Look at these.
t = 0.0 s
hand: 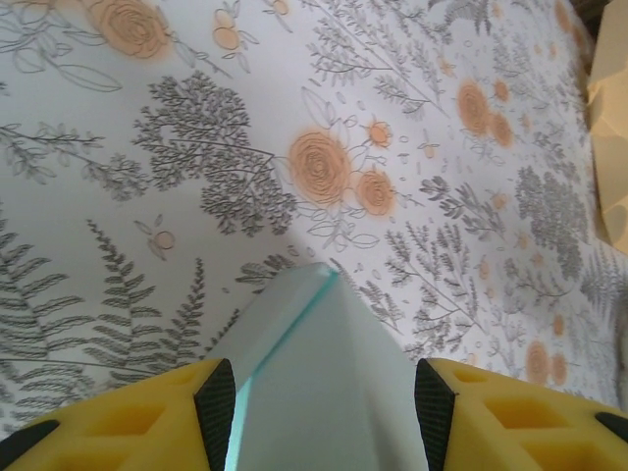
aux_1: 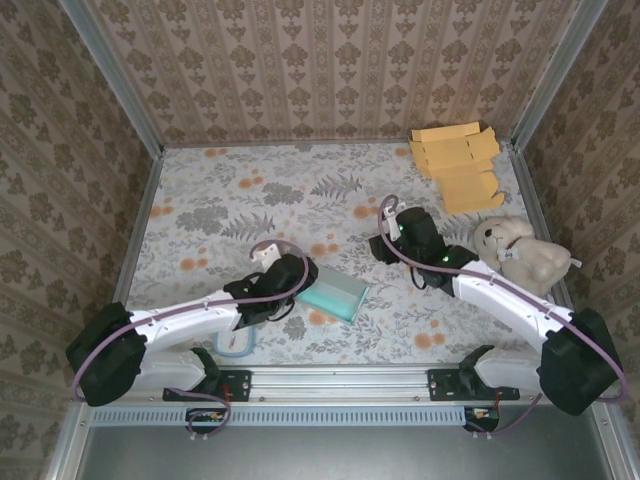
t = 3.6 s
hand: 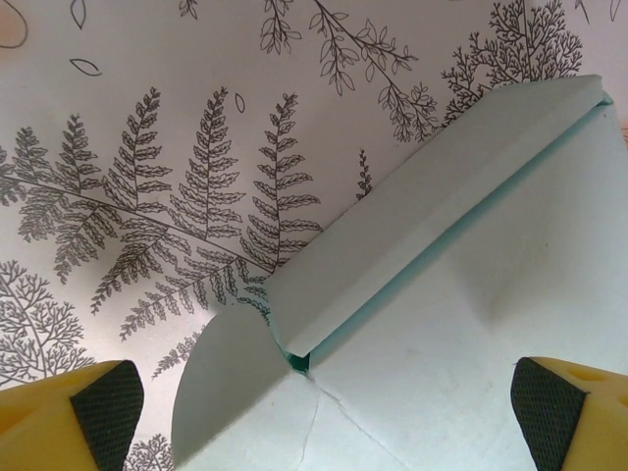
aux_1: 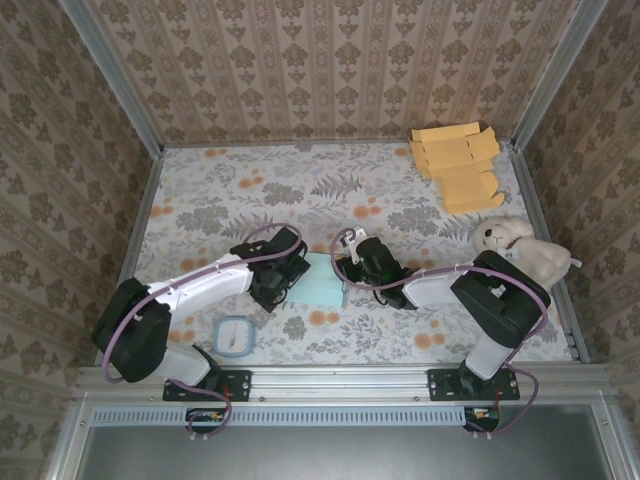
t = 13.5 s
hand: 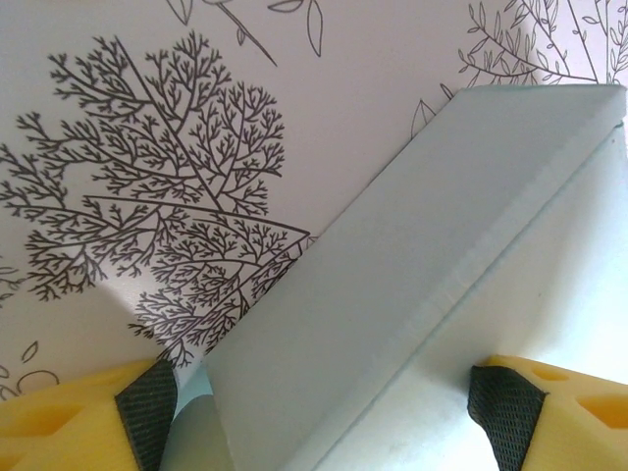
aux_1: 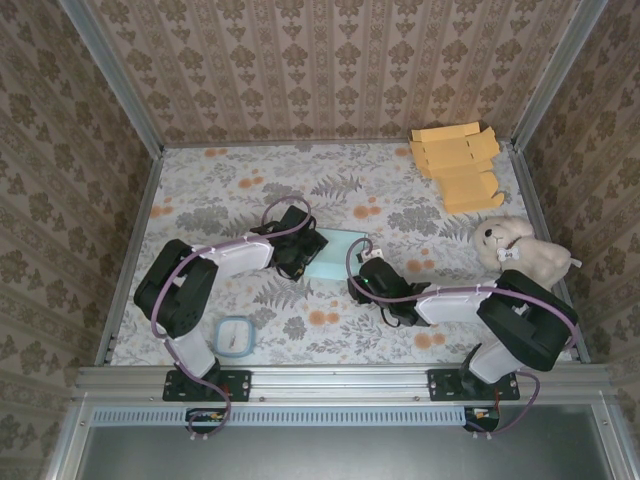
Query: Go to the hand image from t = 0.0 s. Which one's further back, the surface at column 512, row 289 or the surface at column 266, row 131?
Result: surface at column 512, row 289
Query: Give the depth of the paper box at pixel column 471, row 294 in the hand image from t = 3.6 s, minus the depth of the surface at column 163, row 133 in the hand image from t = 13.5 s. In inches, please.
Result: 1.0
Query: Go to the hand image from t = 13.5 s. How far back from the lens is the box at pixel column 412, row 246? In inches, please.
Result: 3.1
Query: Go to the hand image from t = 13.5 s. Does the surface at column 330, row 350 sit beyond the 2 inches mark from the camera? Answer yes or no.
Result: yes
